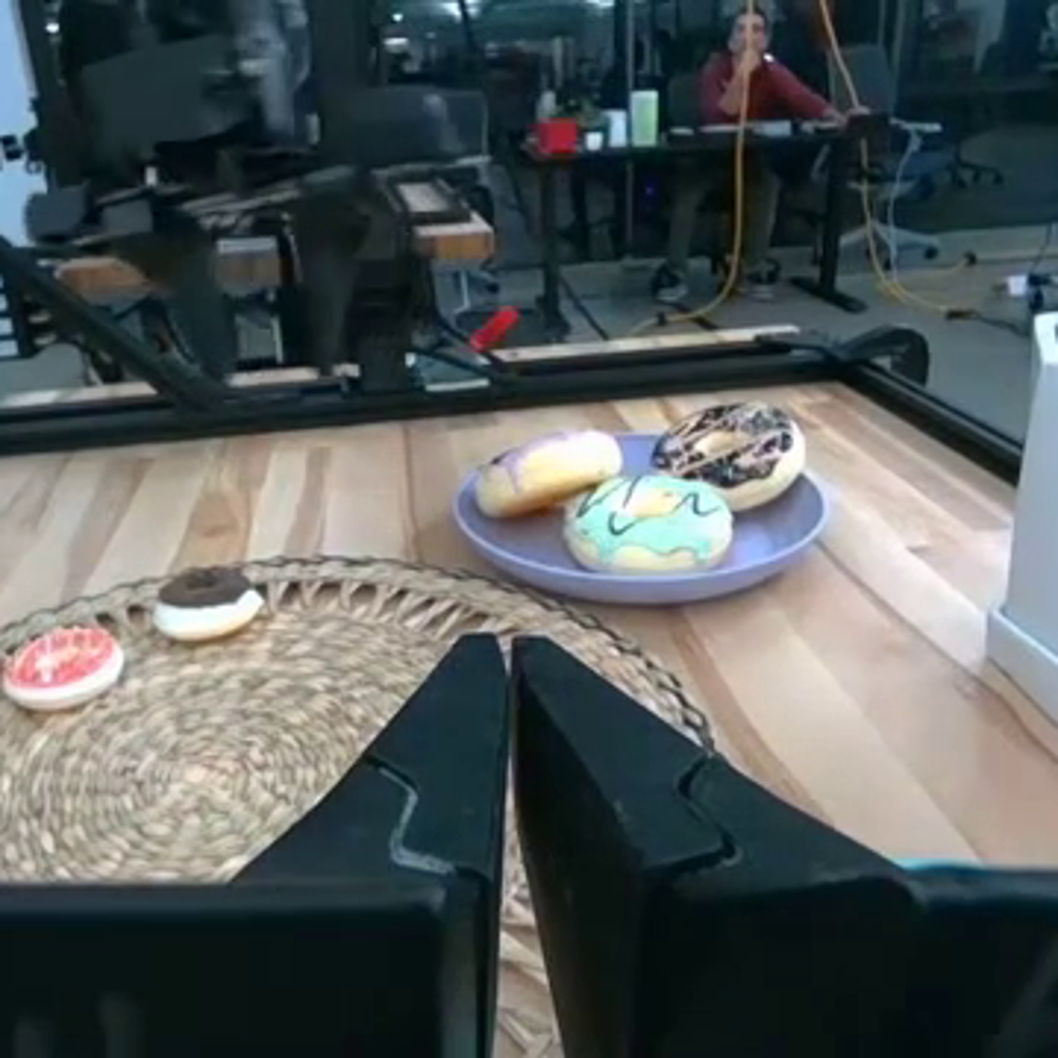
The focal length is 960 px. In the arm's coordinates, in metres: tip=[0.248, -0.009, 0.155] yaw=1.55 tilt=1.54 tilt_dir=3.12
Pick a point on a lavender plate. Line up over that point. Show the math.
Lavender plate: pixel (515, 542)
Going straight down, the gripper lands: below the picture
Offset right in the picture ≈ 0.016 m
Offset up in the picture ≈ 0.379 m
Picture right, in the arm's axes = (cos(yaw), sin(yaw)) = (cos(1.55), sin(1.55)) = (0.021, 1.000)
Picture up, in the arm's axes = (-sin(yaw), cos(yaw)) = (-1.000, 0.021)
Move = offset right × picture right + offset up × picture up = 0.016 × (0.021, 1.000) + 0.379 × (-1.000, 0.021) = (-0.379, 0.024) m
Target = tip + move = (0.248, -0.009) + (-0.379, 0.024) = (-0.131, 0.015) m
Distance to move = √((-0.379)² + 0.024²) = 0.380 m
Lined up to begin with (within 0.02 m)? 0.380 ≥ 0.02, so no
